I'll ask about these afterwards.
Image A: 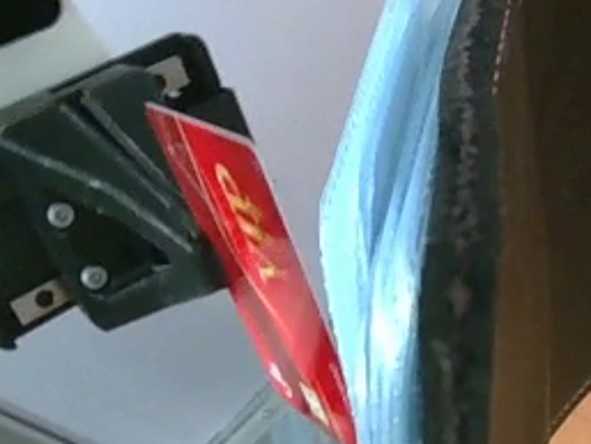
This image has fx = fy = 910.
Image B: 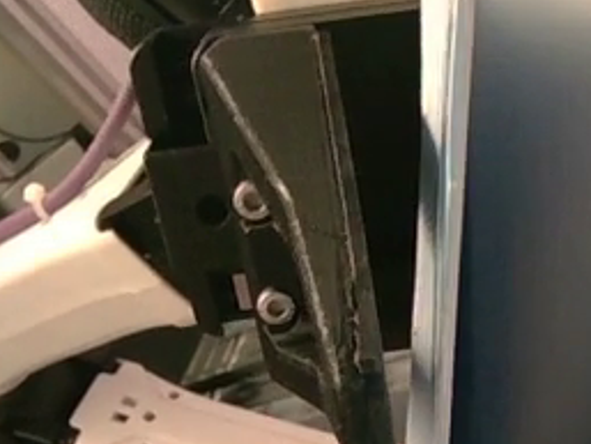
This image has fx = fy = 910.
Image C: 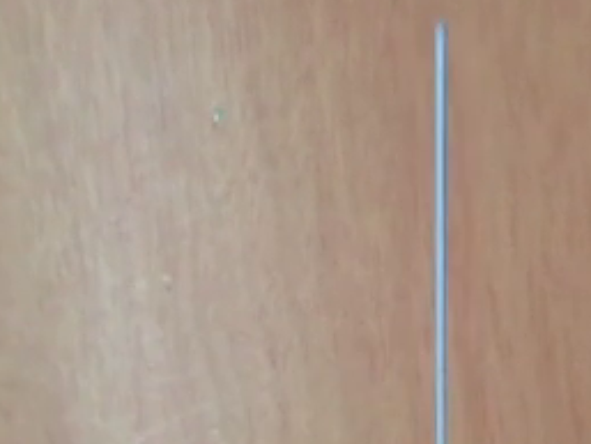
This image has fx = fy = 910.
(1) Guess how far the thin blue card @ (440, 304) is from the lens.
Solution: 197 millimeters
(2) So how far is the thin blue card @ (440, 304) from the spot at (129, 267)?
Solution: 75 millimeters
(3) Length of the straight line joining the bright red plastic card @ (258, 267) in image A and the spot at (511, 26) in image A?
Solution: 134 millimeters
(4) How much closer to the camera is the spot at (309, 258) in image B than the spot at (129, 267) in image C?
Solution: 102 millimeters
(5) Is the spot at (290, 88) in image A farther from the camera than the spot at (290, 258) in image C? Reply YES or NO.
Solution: YES
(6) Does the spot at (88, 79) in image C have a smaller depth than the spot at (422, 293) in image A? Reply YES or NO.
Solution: NO
